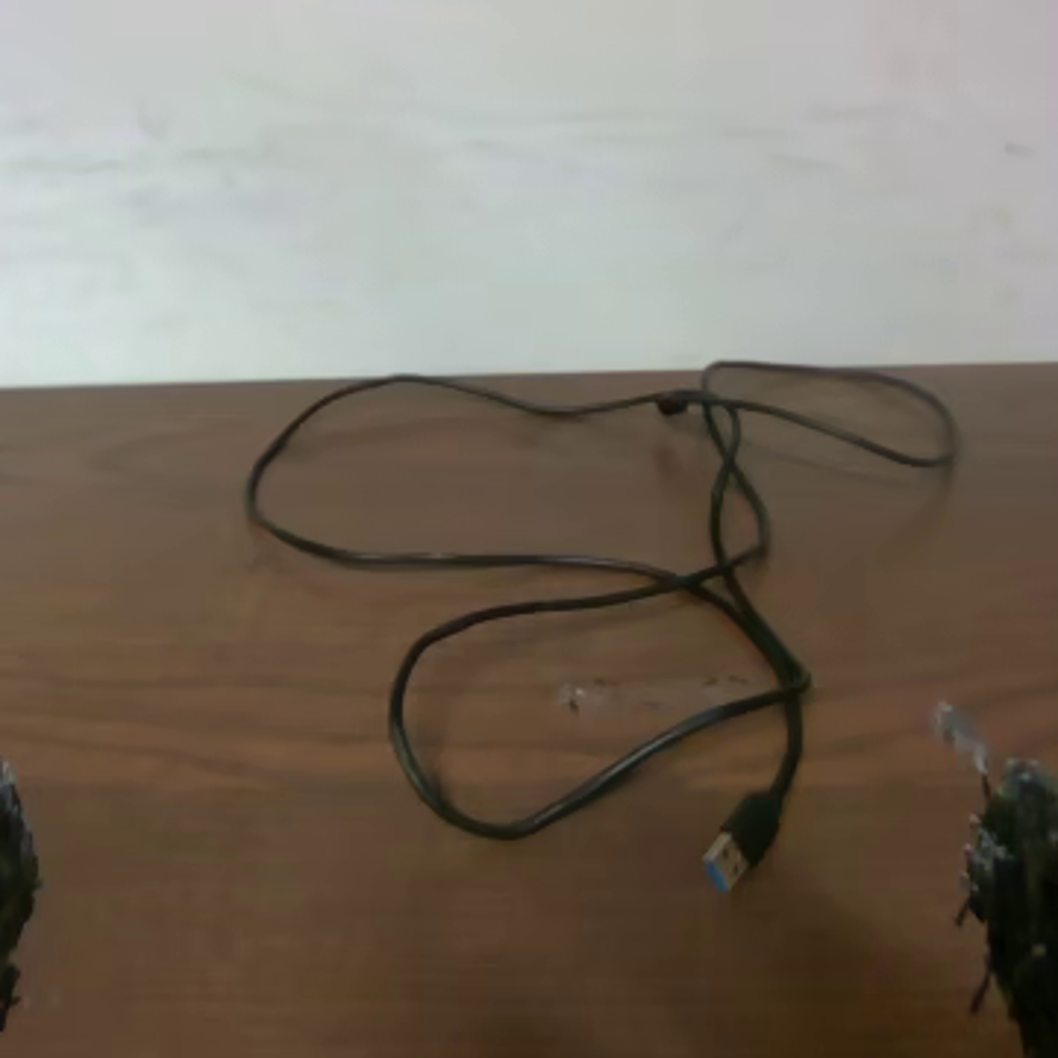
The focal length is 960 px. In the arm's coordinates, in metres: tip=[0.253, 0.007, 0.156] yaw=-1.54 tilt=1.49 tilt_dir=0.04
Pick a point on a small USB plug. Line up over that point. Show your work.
Small USB plug: pixel (745, 839)
Spot straight below the gripper: below the image
Offset right in the image ≈ 0.070 m
Offset up in the image ≈ 0.141 m
Image right, in the arm's axes = (cos(yaw), sin(yaw)) = (cos(-1.54), sin(-1.54)) = (0.031, -1.000)
Image up, in the arm's axes = (-sin(yaw), cos(yaw)) = (1.000, 0.031)
Move = offset right × image right + offset up × image up = 0.070 × (0.031, -1.000) + 0.141 × (1.000, 0.031) = (0.143, -0.066) m
Goal = tip + move = (0.253, 0.007) + (0.143, -0.066) = (0.396, -0.059) m
Length of the move = √(0.143² + (-0.066)²) = 0.157 m
Lined up already (within 0.02 m)? 0.157 ≥ 0.02, so no
